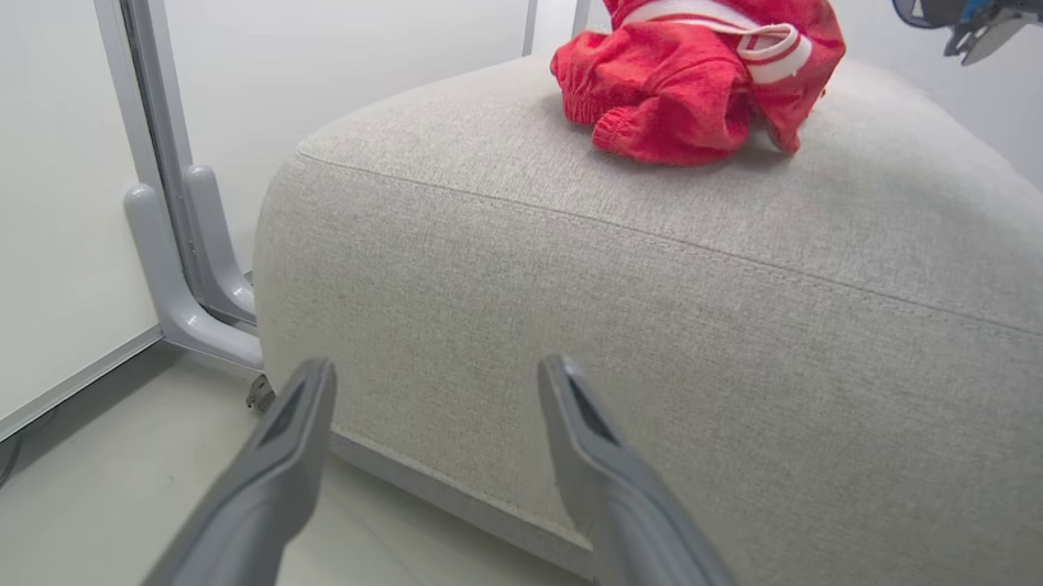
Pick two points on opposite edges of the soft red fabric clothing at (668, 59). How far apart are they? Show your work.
True size ~ 16.1 cm
Opposite edges: (551, 59), (841, 59)
Size in the image = 841 - 551 = 290 px
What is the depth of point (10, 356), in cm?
48.6
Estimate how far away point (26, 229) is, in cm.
46.8
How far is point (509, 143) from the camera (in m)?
0.34
